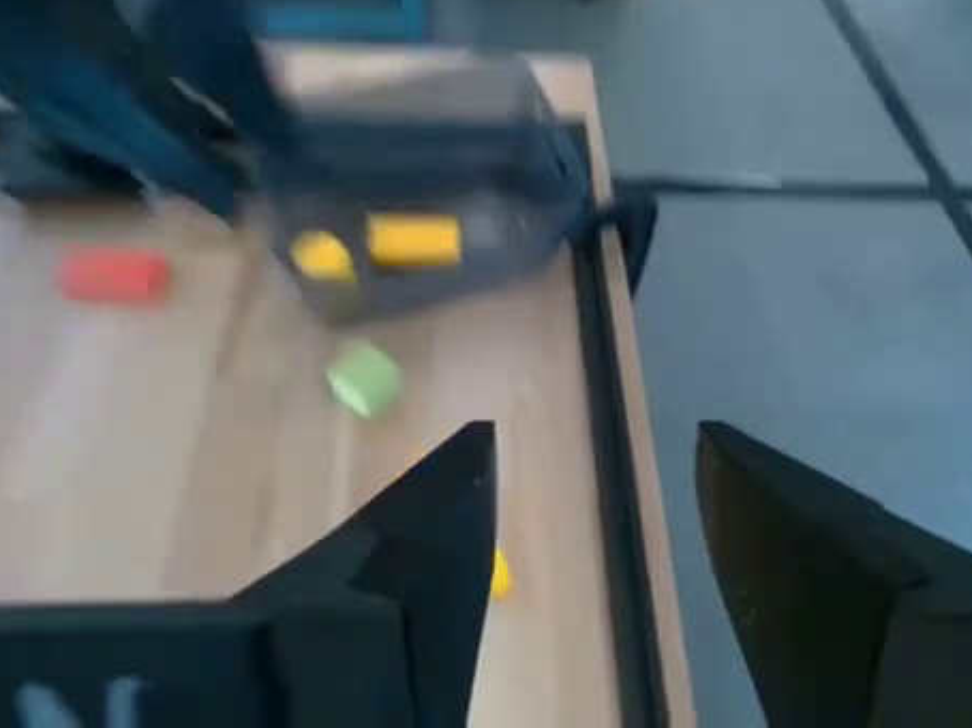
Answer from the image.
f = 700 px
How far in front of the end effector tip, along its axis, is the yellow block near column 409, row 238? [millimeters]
387
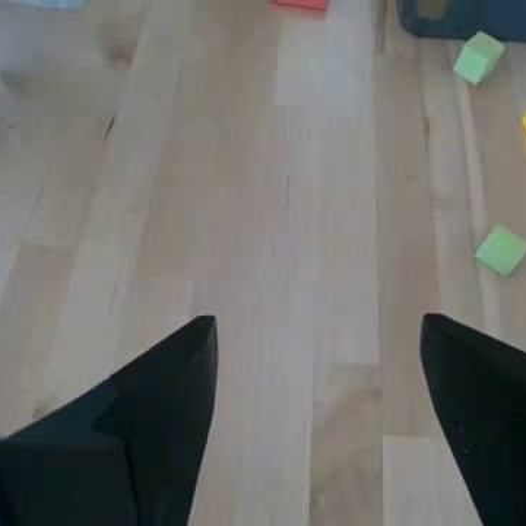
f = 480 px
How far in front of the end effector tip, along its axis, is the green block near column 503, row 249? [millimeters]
258
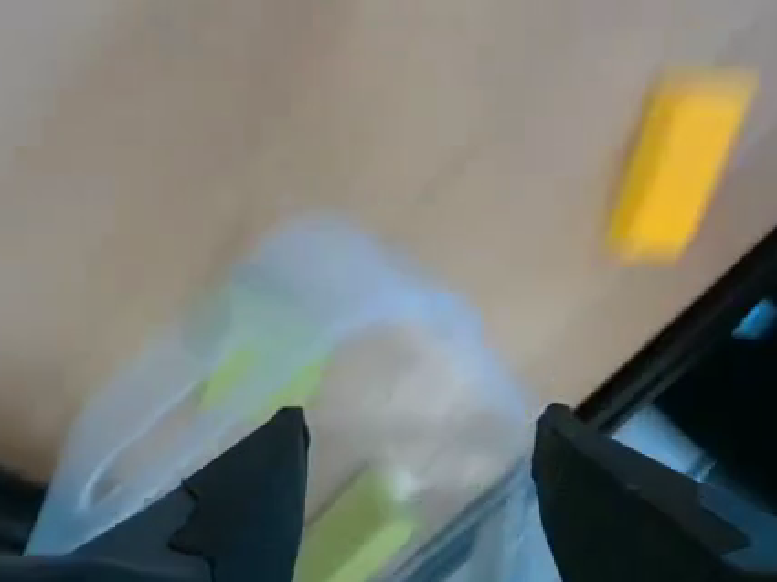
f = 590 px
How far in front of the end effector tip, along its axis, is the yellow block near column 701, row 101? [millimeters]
122
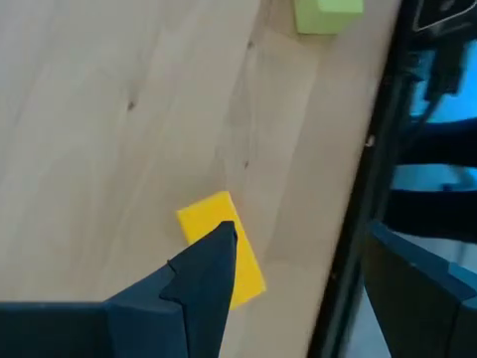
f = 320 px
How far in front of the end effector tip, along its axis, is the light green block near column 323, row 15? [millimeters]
107
